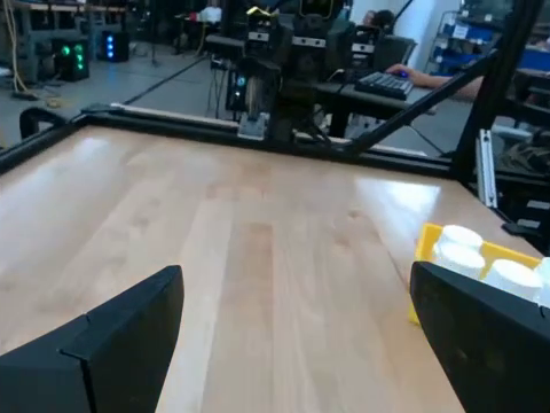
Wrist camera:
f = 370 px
- Is it the surface at 314,273 or the surface at 361,154 that's farther from the camera?
- The surface at 361,154
- Guess how far the surface at 198,254 is from the lens. Give it in centimetres.
- 38.7 centimeters
- i need the depth for the surface at 2,91
Give it in centimetres.
- 383.5 centimeters
- Work out how far the surface at 482,295 is from the surface at 198,254. Give it in centimetres.
- 33.2 centimeters
- Is the surface at 52,337 less than 9.2 centimeters out from the lens?
- Yes
